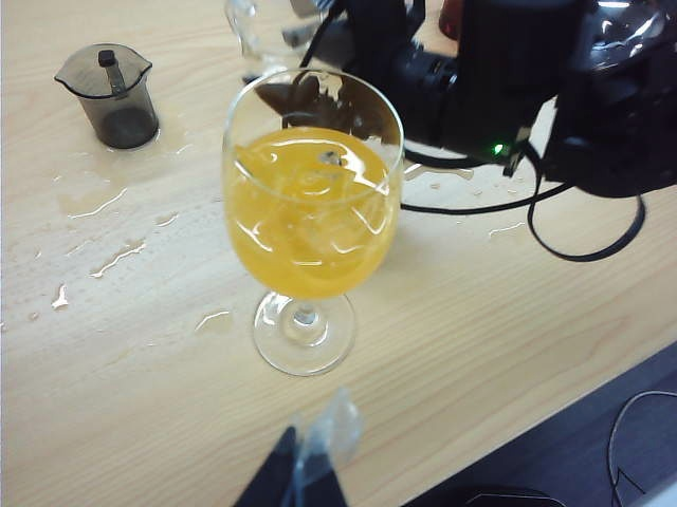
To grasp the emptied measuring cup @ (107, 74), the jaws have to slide left.
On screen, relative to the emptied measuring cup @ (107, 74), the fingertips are lower.
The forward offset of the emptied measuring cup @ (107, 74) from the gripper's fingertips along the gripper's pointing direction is 0.34 metres.
